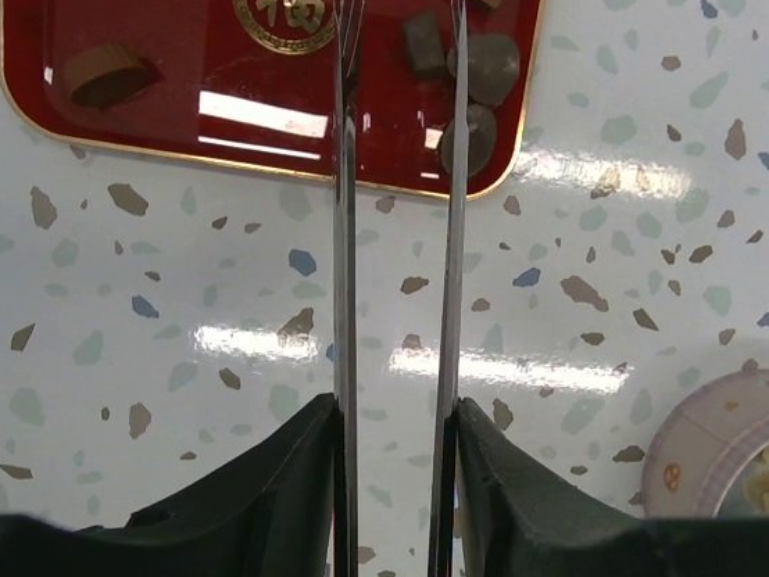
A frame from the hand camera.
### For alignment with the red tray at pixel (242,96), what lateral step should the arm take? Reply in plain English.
The off-center distance of the red tray at pixel (242,96) from the gripper centerline is 8.1 centimetres left.

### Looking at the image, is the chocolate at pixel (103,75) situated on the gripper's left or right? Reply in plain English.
To center on the chocolate at pixel (103,75), the arm must translate left.

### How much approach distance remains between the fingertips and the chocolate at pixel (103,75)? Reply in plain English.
The along-axis distance from the fingertips to the chocolate at pixel (103,75) works out to 15.8 centimetres.

